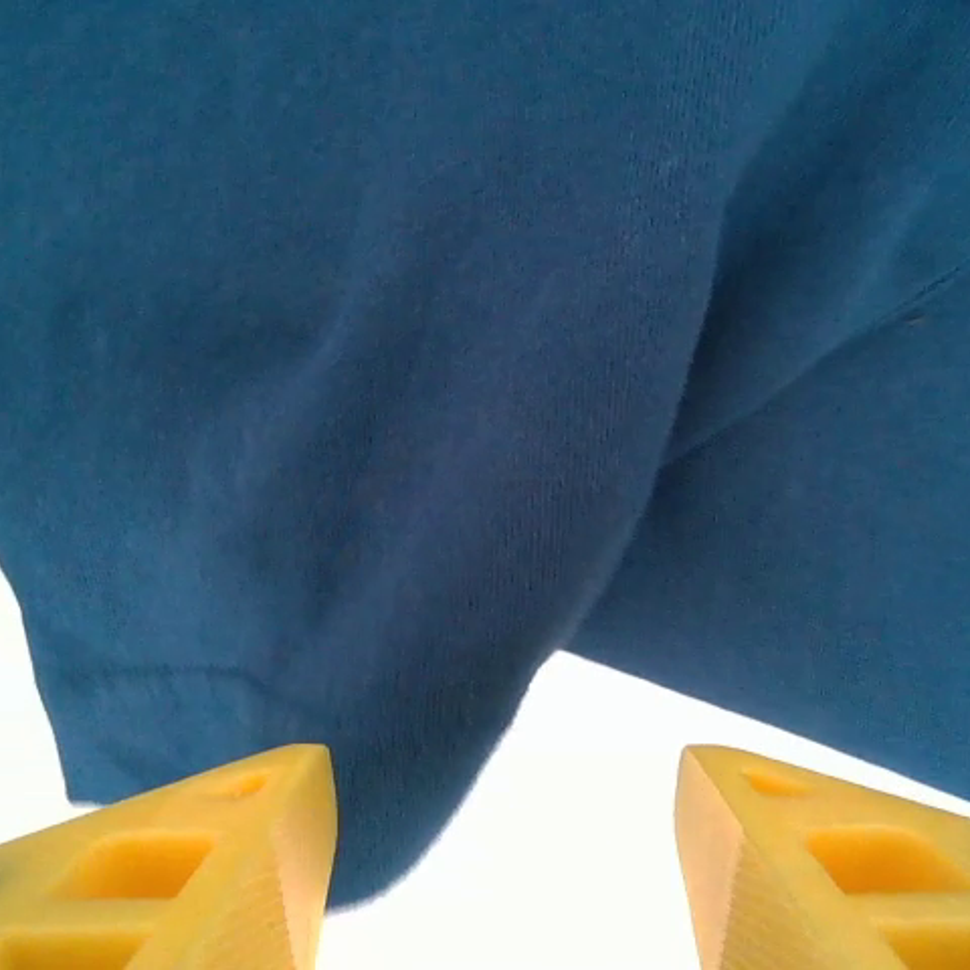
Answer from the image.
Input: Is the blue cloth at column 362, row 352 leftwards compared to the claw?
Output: Yes
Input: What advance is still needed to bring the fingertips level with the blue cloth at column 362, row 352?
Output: 0.04 metres
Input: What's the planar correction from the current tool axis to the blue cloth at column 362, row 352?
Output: Left 0.02 metres, up 0.04 metres
